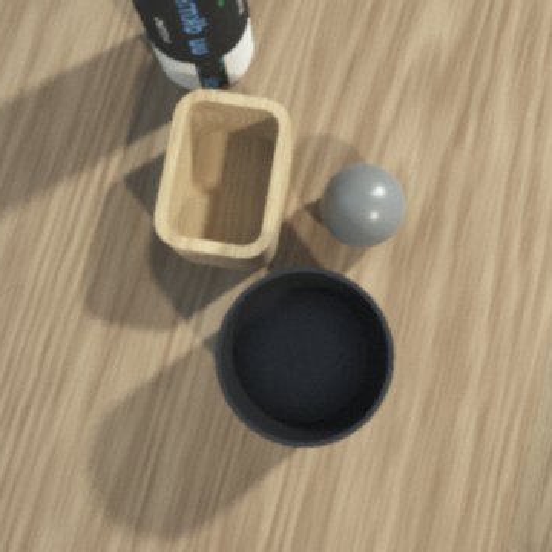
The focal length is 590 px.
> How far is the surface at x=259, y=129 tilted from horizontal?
About 90 degrees.
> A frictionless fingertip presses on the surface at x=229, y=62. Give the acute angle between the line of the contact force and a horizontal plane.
About 0 degrees.
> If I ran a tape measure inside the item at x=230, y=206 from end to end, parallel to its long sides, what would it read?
About 6.6 cm.
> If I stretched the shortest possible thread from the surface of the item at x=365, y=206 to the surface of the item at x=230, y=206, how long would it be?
About 1.9 cm.
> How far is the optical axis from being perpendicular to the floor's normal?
About 83 degrees.
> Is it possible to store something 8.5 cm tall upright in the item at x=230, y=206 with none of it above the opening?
No.
